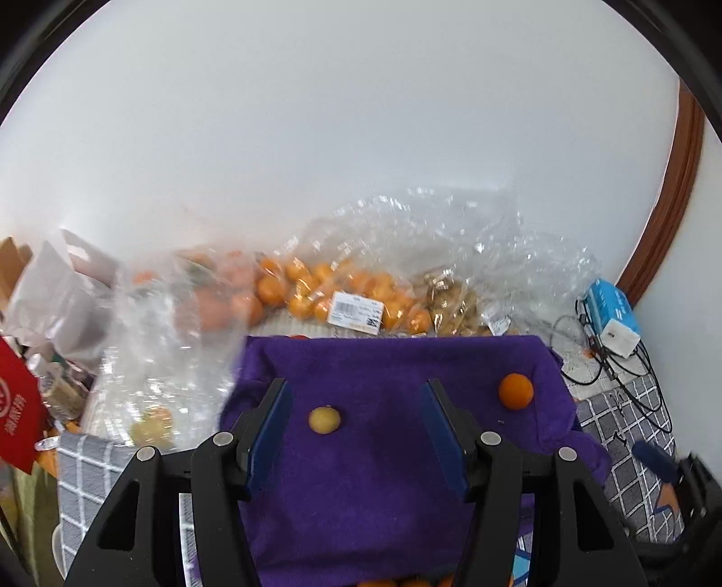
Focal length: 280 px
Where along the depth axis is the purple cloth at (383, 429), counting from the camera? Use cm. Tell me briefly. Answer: Somewhere near 23.4 cm.
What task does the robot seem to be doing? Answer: It seems to be picking up or sorting small round items laid out on a cloth.
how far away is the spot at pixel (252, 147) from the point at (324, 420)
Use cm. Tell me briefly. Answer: Looks like 30.5 cm.
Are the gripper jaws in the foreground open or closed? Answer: The gripper jaws are open, with nothing held between them.
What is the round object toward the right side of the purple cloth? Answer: It is a small orange fruit that looks like a tangerine or mandarin.
